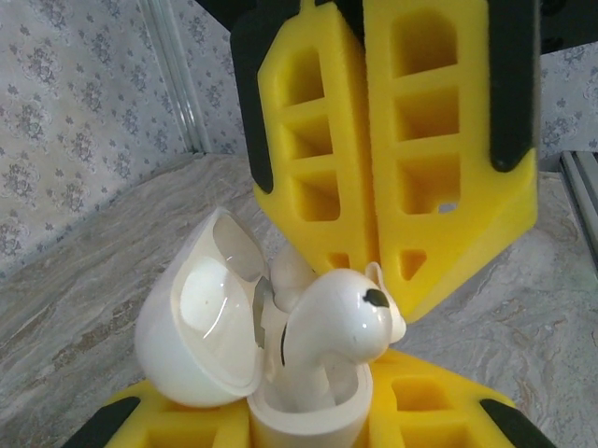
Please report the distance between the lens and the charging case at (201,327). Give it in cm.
5.9
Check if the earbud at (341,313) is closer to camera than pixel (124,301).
yes
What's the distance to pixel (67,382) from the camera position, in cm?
34.9
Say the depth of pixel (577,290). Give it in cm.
36.9
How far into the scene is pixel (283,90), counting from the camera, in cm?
7.3
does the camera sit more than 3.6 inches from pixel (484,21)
no
